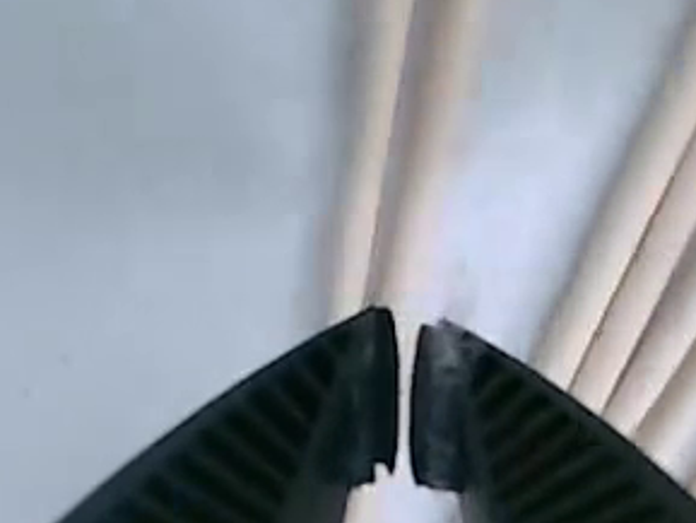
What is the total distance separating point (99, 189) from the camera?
0.155m

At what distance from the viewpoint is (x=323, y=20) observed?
144mm

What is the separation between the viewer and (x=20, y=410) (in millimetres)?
170

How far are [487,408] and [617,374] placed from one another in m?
0.052

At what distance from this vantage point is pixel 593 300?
0.157 meters

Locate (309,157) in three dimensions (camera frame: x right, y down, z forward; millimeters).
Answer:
(-5, -14, 152)

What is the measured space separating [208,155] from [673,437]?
0.081 meters

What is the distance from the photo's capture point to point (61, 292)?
16.2 centimetres

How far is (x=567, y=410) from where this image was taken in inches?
4.50

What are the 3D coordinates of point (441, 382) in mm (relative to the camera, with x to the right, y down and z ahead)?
(11, 14, 123)

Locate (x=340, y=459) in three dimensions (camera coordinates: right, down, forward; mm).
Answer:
(-1, 21, 118)

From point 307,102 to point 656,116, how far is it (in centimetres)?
4.8

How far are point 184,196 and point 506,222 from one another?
0.046 m

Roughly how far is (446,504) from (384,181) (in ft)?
0.178

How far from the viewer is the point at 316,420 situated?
11.5 cm

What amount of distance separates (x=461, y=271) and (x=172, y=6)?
0.054 m

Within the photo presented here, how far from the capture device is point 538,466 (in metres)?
0.107

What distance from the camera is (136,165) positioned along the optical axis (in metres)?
0.154
